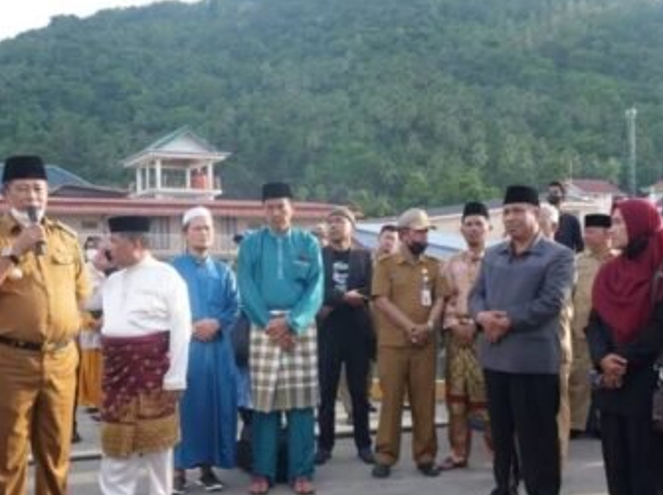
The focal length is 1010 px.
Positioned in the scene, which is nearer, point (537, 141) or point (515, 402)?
point (515, 402)

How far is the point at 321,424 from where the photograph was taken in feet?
26.5

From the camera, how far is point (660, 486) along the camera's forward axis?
535cm

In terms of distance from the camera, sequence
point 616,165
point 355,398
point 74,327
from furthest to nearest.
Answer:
point 616,165, point 355,398, point 74,327

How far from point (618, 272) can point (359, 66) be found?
6413cm

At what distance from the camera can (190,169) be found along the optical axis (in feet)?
161

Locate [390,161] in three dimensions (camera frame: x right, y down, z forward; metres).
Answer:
(3.17, -4.60, 54.63)

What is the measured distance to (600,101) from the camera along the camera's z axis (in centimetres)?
5760

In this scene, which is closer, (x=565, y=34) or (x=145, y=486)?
(x=145, y=486)

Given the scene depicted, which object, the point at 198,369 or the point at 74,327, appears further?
the point at 198,369

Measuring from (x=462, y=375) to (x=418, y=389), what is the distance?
0.42m

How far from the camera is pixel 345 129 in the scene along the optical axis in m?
59.2

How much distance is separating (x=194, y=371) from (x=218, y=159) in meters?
42.9

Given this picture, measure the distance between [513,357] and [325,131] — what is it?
5310 centimetres

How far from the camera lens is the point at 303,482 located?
270 inches

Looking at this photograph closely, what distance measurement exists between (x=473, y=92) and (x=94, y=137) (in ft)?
75.9

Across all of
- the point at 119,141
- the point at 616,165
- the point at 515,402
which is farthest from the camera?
the point at 119,141

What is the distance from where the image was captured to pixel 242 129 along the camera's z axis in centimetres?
6088

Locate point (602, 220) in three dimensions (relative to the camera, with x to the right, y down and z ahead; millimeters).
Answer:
(2346, -226, 8848)

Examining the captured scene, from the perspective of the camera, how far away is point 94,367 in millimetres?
9414

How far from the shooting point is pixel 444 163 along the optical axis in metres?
54.0

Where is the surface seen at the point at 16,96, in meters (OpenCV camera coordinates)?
(-19.46, -9.35, 62.24)

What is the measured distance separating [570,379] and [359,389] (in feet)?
6.44
